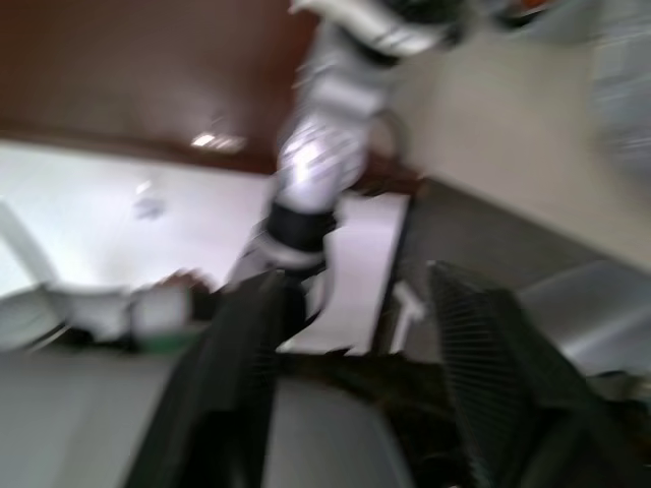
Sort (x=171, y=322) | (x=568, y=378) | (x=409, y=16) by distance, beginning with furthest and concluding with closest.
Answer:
1. (x=171, y=322)
2. (x=409, y=16)
3. (x=568, y=378)

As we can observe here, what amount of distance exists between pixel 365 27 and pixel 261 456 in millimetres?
241

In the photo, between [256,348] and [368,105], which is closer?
[256,348]

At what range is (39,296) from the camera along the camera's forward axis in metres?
0.369

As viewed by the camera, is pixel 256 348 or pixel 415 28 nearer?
pixel 256 348

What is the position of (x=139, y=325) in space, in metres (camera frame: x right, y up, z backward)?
(-0.161, -0.073, -0.357)

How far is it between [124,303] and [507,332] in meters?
0.371

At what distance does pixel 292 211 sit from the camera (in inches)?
12.74

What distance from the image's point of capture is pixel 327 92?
27.8 cm

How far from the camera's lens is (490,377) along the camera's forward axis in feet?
0.238

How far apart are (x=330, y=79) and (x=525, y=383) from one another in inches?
9.88

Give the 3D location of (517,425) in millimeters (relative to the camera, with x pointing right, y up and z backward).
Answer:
(33, -30, -66)

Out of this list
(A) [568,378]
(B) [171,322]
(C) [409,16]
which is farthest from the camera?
(B) [171,322]

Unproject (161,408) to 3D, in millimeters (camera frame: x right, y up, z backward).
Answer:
(-26, -27, -65)

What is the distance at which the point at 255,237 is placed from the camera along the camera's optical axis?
1.162ft

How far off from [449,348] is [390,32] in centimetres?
21.3

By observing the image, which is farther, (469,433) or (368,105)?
(368,105)

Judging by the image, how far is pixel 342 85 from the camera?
0.276 meters

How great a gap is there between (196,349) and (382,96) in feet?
0.845

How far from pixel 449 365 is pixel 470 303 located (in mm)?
18

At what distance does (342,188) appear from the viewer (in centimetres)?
32.3

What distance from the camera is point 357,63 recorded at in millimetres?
271

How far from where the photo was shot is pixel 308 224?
12.89 inches
